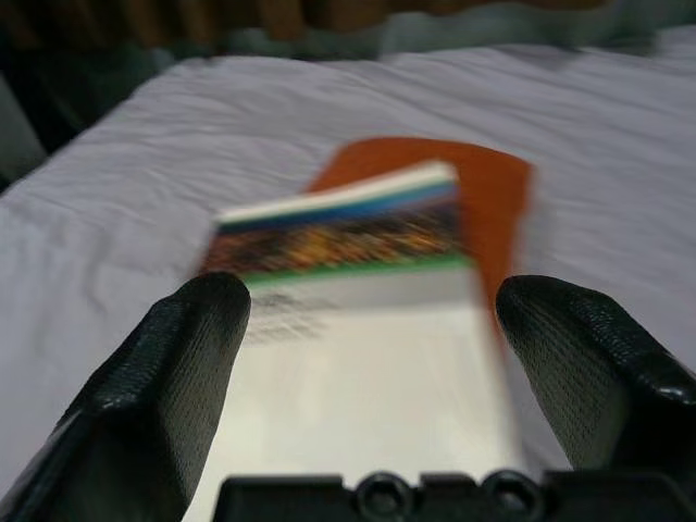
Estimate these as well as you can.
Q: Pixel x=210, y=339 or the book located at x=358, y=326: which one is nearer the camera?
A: pixel x=210, y=339
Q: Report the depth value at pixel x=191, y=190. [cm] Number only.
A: 59.8
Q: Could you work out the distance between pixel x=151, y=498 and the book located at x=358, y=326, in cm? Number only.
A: 19.0
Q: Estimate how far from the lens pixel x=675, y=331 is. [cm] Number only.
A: 34.6
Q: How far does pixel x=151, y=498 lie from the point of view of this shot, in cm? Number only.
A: 6.5
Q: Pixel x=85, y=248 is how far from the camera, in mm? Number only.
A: 522
